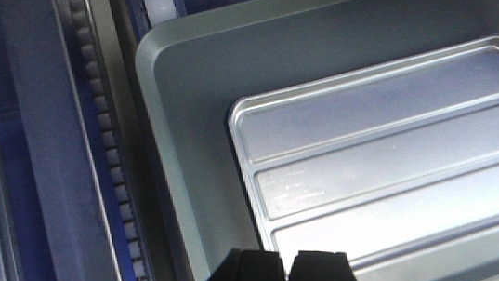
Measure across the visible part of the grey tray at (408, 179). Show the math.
True size: about 13.7 cm
Edge pixels: (378, 65), (426, 245)
Size in pixels = sqrt((426 - 378)^2 + (245 - 65)^2) = 186 px
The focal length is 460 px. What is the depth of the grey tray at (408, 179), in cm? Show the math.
Distance from the camera = focal length * true size / size in pixels = 460 * 13.7 / 186 = 33.9 cm
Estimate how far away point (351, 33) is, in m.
0.357
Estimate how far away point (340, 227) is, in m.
0.319
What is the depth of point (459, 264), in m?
0.330
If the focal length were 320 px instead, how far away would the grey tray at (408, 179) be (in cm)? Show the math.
Distance from the camera = focal length * true size / size in pixels = 320 * 13.7 / 186 = 23.6 cm
